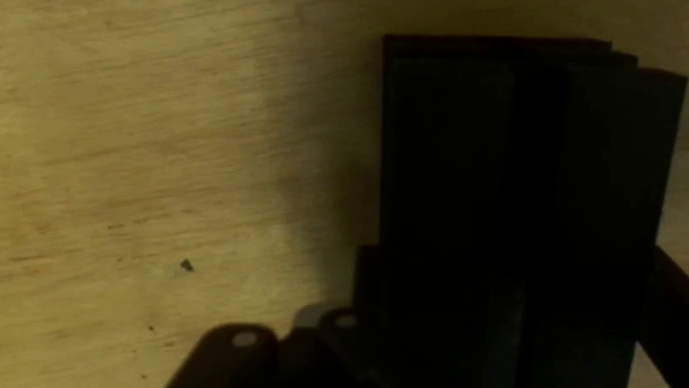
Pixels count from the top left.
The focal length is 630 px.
<question>Which one is more in the foreground, the point at (x=517, y=301) or the point at (x=28, y=241)?</question>
<answer>The point at (x=517, y=301).</answer>
<question>How much distance separates the camera from the point at (x=145, y=184), in centimetres? No need to be exact.</question>
<answer>21cm.</answer>
<question>What's the camera's distance to the point at (x=65, y=68), in centimetres? No need to be exact.</question>
<answer>20cm.</answer>
<question>What's the spatial distance between the point at (x=517, y=301) and the point at (x=145, y=184), in centimetres? No need to be exact.</question>
<answer>12cm.</answer>
<question>The point at (x=674, y=134) vs the point at (x=80, y=119): is the first one nearer the camera? (yes/no)</question>
<answer>Yes.</answer>
<question>Looking at this photo, what's the depth of the point at (x=596, y=58), in centimetres? No need to be exact.</question>
<answer>14cm.</answer>
<question>What's the as-the-crow-flies distance from the point at (x=65, y=68) to the point at (x=674, y=134), in centimetres? No need to be exact.</question>
<answer>17cm.</answer>
<question>What is the true 3D distance from the point at (x=596, y=58) to the point at (x=80, y=119), in centimetres? No need to be exact.</question>
<answer>15cm.</answer>
